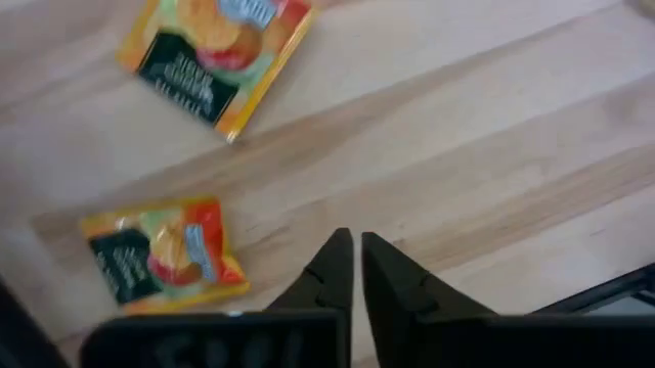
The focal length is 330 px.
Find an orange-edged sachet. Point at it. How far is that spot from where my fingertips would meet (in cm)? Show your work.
Where the fingertips would meet: pixel (361, 245), depth ≈ 11.0 cm
Orange-edged sachet: pixel (167, 262), depth ≈ 18.3 cm
Ahead = object depth − fingertip depth = 18.3 − 11.0 = 7.3 cm
Right of the fingertips ≈ -10.1 cm
Down from the fingertips ≈ 2.3 cm
Distance = √(ahead² + right² + down²) = √(7.3² + (-10.1)² + 2.3²) = 12.7 cm
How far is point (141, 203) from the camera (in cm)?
17.8
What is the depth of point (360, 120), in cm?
18.3
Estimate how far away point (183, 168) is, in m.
0.176
